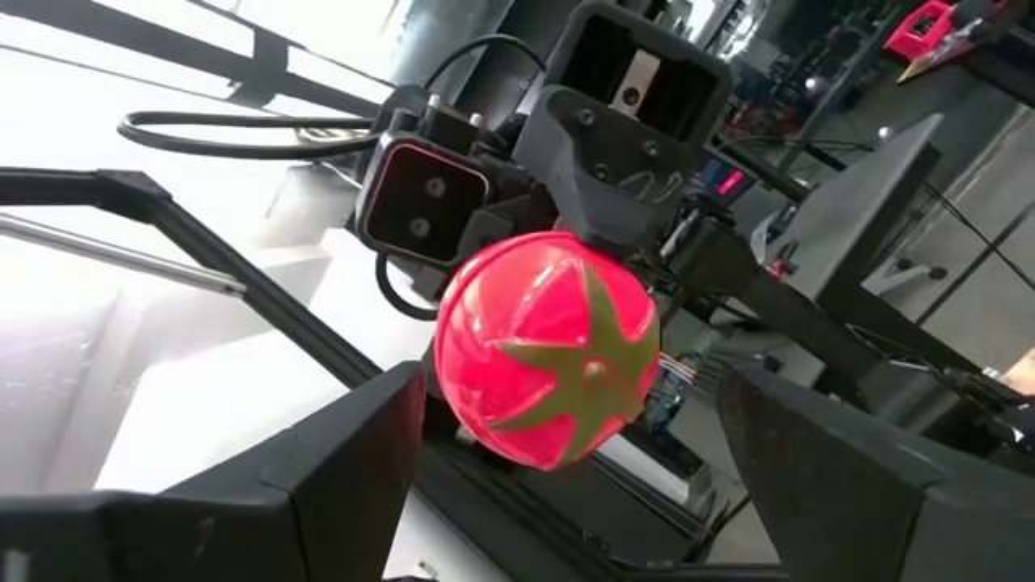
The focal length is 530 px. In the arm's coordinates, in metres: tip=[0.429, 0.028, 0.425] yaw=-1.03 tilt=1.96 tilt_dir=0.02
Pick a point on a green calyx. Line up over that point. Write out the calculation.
Green calyx: pixel (586, 364)
Going straight down, the gripper lands at: (577, 380)
Error right in the picture ≈ 0.003 m
Error up in the picture ≈ -0.005 m, ignoring height (the point only appears above the landing spot because of the viewpoint)
Picture right, in the arm's axes = (cos(yaw), sin(yaw)) = (cos(-1.03), sin(-1.03)) = (0.515, -0.857)
Picture up, in the arm's axes = (-sin(yaw), cos(yaw)) = (0.857, 0.515)
Move = error right * picture right + error up * picture up = 0.003 * (0.515, -0.857) + (-0.005) * (0.857, 0.515) = (-0.003, -0.005) m
Goal = tip + move = (0.429, 0.028) + (-0.003, -0.005) = (0.426, 0.023) m
Distance to move = sqrt((-0.003)^2 + (-0.005)^2) = 0.006 m
Lined up already (within 0.02 m)? 0.006 < 0.02, so yes
